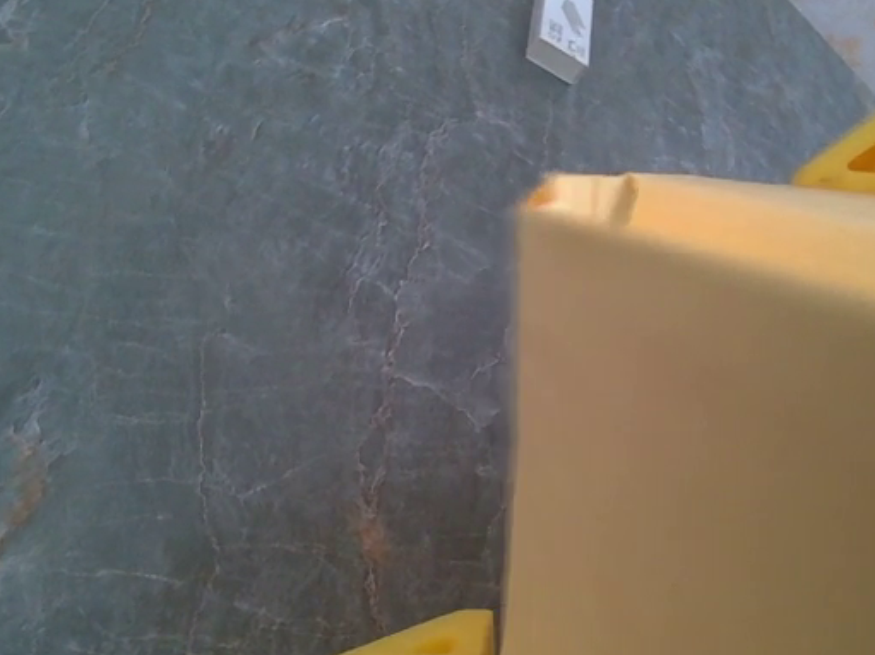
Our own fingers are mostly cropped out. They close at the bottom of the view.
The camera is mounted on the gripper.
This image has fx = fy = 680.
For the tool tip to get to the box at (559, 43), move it 15mm to the right, 83mm up and 323mm forward.
